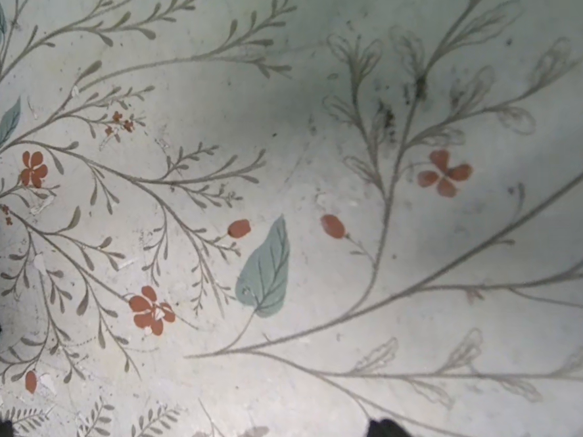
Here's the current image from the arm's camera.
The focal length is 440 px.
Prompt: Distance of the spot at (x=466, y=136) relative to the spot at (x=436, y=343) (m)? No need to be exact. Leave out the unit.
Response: 0.06

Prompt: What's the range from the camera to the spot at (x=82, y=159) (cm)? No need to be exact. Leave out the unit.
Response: 16

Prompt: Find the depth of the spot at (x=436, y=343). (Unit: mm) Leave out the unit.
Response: 144

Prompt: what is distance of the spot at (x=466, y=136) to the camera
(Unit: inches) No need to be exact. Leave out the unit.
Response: 5

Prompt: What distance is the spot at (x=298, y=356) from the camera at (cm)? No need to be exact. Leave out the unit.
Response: 16

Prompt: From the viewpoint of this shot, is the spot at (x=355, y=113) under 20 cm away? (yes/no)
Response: Yes

